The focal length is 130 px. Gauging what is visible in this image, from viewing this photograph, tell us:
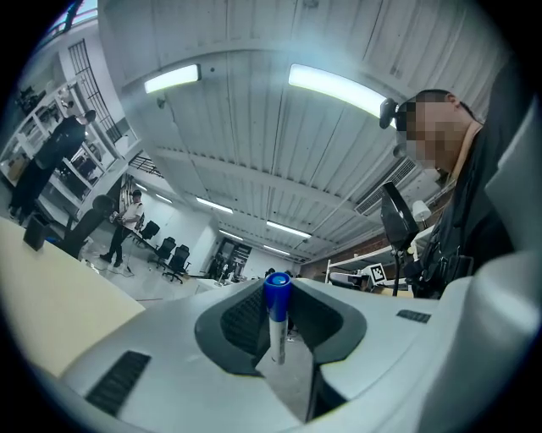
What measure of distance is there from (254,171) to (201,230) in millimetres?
3477

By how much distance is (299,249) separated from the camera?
456.5 centimetres

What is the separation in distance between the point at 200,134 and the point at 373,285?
9.567 feet

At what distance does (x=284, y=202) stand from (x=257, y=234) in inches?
93.39

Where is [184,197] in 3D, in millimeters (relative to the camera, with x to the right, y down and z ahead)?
(-3308, -629, 4246)

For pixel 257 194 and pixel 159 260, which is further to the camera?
pixel 159 260

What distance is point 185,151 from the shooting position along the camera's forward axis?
247.8 cm

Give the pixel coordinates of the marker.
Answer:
(277, 326)

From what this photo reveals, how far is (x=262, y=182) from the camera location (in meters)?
2.344

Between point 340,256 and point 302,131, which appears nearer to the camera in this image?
point 302,131

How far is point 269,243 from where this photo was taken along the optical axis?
4652 millimetres

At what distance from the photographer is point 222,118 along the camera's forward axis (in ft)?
5.354

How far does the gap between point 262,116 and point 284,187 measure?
1.217 meters

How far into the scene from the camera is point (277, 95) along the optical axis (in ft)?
3.896

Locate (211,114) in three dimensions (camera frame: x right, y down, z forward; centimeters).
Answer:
(-95.3, -155.9, 159.2)

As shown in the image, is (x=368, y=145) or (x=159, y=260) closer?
(x=368, y=145)

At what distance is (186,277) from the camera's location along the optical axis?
403.3 cm

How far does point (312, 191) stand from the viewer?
2279mm
